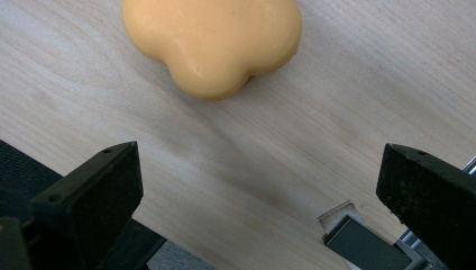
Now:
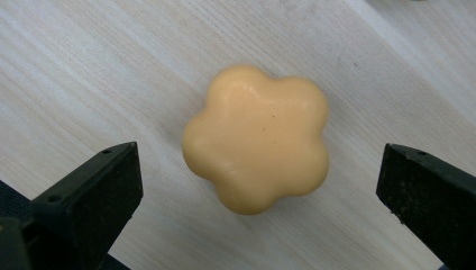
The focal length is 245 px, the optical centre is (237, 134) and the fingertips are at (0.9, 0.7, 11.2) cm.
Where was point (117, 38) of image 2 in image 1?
out of view
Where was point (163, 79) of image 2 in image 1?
out of view
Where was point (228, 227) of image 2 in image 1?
[208, 144]
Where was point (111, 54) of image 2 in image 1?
out of view
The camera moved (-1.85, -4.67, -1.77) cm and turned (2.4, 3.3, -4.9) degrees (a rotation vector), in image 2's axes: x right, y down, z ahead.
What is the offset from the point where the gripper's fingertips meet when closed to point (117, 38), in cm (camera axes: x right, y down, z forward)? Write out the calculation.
In image 1: out of view, so can't triangulate
Estimated depth ≈ 12.5 cm
Right of the camera = (x − centre x) × depth ÷ focal length = (117 − 237) × 12.5 ÷ 245 = -6.1 cm
Down from the camera = (y − centre y) × depth ÷ focal length = (38 − 134) × 12.5 ÷ 245 = -4.9 cm
From the fingertips = (right, down, depth) − fingertips = (-6.1, -4.9, 12.5) − (0.9, 0.7, 11.2) = (-7.0, -5.6, 1.3) cm
Between the fingers? no
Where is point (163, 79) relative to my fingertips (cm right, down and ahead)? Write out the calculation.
In image 1: out of view, so can't triangulate
Estimated depth ≈ 12.9 cm
Right of the camera = (x − centre x) × depth ÷ focal length = (163 − 237) × 12.9 ÷ 245 = -3.9 cm
Down from the camera = (y − centre y) × depth ÷ focal length = (79 − 134) × 12.9 ÷ 245 = -2.9 cm
From the fingertips = (right, down, depth) − fingertips = (-3.9, -2.9, 12.9) − (0.9, 0.7, 11.2) = (-4.8, -3.6, 1.7) cm
Between the fingers? no
